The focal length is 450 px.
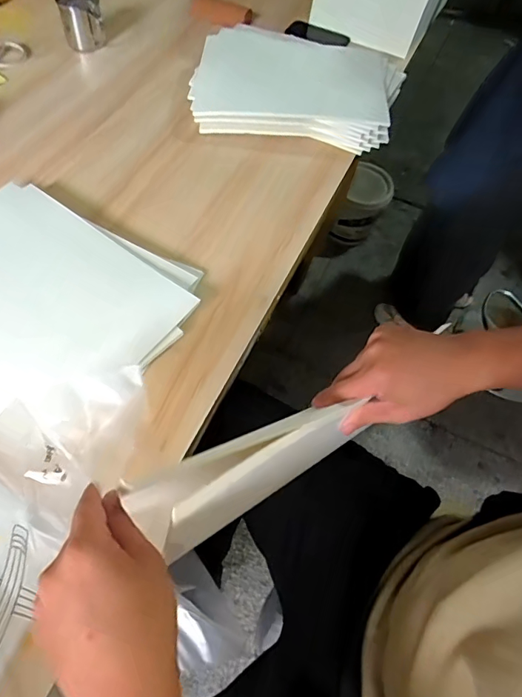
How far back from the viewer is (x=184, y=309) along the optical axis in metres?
0.630

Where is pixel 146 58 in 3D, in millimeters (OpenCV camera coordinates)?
(-270, -687, 1029)

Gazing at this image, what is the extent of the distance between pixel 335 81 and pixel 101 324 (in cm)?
74.2

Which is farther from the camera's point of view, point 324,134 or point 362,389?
point 324,134

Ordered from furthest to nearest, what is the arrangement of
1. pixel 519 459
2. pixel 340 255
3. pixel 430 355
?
pixel 340 255
pixel 519 459
pixel 430 355

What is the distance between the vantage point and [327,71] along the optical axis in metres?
0.943

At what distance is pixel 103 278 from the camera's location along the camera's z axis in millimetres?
644

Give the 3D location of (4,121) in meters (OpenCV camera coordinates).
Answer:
(-0.499, -0.440, 0.832)

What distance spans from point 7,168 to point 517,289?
1.730 meters

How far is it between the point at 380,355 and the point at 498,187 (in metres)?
1.044

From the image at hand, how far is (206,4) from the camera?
3.444ft

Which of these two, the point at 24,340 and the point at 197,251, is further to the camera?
the point at 197,251

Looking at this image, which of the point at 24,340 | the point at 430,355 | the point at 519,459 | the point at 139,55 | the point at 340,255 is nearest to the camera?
the point at 430,355

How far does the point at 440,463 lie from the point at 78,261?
1242mm

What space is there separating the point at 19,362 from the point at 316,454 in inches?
15.99

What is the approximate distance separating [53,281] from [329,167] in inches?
21.57

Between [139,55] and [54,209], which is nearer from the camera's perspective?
[54,209]

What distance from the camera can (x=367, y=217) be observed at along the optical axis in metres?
1.695

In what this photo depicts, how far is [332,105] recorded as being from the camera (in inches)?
40.03

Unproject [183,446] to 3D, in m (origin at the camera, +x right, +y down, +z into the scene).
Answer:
(-0.099, 0.124, 0.567)

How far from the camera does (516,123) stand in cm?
106.7

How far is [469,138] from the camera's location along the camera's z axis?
1.123 metres

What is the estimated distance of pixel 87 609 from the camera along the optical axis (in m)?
0.240
